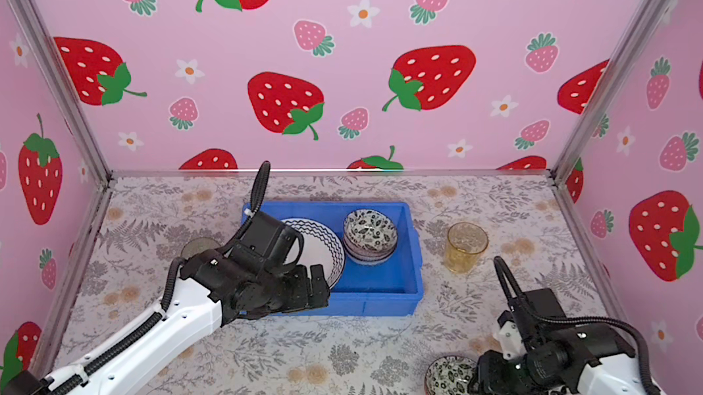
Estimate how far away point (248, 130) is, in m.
1.172
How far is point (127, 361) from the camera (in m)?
0.466
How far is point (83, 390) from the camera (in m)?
0.436
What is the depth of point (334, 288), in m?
0.982
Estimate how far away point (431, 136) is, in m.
1.195
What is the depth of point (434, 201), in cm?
119.2
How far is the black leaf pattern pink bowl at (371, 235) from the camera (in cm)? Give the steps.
Physical size ≈ 11.8 cm
Edge pixels: (343, 235), (399, 235)
Size in the image = 399 - 343 = 56 px
Focal length ≈ 480 px
Depth = focal length × physical size / size in the image = 480 × 11.8 / 56 = 101.1 cm
